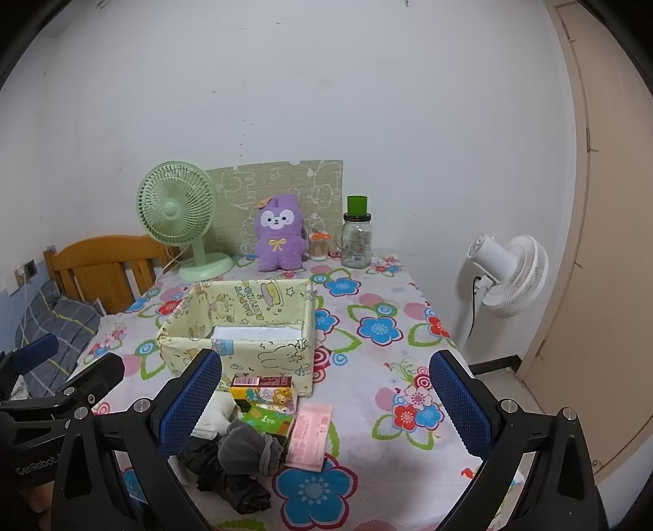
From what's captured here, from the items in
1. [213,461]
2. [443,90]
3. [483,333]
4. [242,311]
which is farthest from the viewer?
[483,333]

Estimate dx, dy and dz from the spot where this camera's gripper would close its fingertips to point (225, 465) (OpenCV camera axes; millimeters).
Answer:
(-90, 130, 38)

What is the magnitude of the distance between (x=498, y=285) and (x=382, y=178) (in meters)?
0.494

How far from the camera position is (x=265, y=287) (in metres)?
0.391

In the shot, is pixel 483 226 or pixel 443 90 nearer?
pixel 443 90

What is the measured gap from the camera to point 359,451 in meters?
0.230

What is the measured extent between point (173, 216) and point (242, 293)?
11.66 inches

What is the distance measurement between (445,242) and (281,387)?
74.5 centimetres

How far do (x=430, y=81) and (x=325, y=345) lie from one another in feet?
2.672

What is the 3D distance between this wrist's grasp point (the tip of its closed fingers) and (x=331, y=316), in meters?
0.341

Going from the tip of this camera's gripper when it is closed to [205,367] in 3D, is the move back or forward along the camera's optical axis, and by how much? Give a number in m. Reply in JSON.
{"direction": "back", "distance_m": 0.040}

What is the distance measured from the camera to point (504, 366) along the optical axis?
3.692 feet

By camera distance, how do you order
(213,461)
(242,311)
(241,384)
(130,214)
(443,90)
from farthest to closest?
(130,214) > (443,90) > (242,311) > (241,384) > (213,461)

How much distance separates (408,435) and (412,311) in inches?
10.84

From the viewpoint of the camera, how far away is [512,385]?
3.363 feet

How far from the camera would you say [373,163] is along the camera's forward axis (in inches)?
26.72

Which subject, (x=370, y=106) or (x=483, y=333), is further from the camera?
(x=483, y=333)

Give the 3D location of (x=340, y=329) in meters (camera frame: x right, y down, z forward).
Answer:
(0.028, 0.085, 0.434)

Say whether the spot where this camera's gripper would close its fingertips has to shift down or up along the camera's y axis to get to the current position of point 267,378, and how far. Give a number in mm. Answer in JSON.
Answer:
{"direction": "down", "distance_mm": 77}

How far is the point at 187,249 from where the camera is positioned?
765 millimetres

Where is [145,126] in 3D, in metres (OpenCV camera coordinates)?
(-0.600, -0.514, 0.562)

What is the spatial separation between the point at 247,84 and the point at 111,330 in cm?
74.5

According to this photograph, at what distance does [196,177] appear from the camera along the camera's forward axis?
488mm

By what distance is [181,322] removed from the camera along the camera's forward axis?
317mm

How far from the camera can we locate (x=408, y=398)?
0.292 metres

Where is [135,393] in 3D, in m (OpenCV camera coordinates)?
(-0.291, 0.174, 0.276)

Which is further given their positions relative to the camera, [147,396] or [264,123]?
[264,123]
